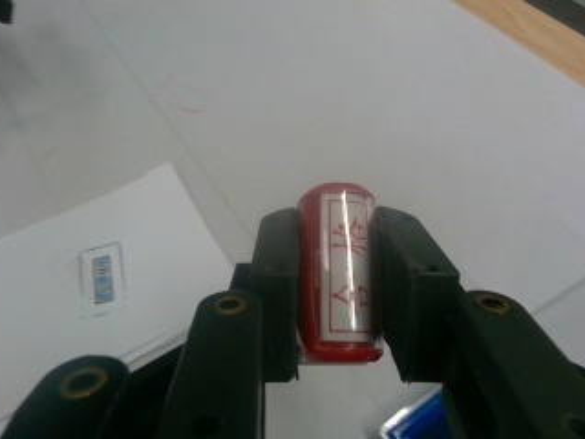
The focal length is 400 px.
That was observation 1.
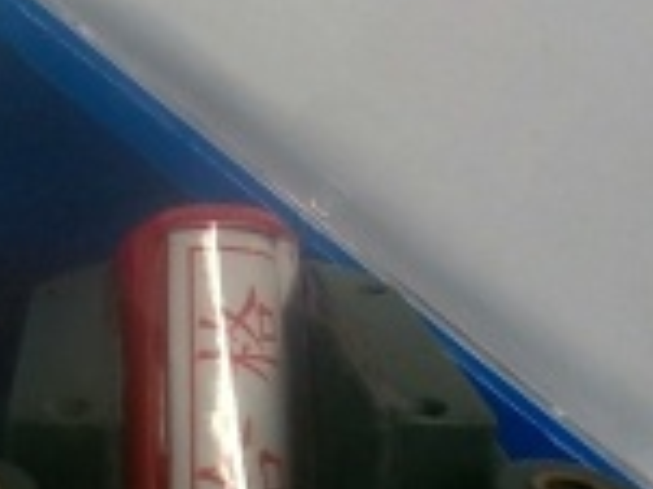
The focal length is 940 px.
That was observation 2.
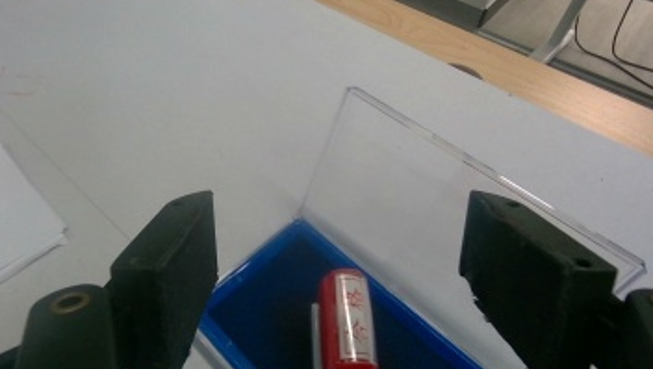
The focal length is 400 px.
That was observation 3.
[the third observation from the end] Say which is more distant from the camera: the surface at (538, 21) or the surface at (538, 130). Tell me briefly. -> The surface at (538, 21), I'd say.
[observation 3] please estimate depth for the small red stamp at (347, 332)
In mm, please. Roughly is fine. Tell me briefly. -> Estimated at 146 mm.
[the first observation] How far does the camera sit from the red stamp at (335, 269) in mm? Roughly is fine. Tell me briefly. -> I'd estimate 94 mm.
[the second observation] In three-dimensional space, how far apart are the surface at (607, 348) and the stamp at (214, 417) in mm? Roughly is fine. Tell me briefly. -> The distance is about 97 mm.
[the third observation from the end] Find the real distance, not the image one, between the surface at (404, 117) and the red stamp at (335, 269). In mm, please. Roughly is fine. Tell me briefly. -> About 234 mm apart.
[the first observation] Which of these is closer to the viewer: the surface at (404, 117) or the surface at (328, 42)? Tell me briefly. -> Pretty sure it's the surface at (404, 117).
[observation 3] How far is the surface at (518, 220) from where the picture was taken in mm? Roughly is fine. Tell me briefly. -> I'd say 88 mm.
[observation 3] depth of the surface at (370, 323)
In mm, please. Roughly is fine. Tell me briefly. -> Maybe 150 mm.
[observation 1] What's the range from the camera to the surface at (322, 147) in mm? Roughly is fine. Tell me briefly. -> Around 281 mm.
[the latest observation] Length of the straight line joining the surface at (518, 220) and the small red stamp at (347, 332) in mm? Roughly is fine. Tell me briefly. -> My estimate is 81 mm.
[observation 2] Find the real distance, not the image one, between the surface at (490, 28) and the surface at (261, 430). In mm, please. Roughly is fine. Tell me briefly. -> Straight line: 113 mm.
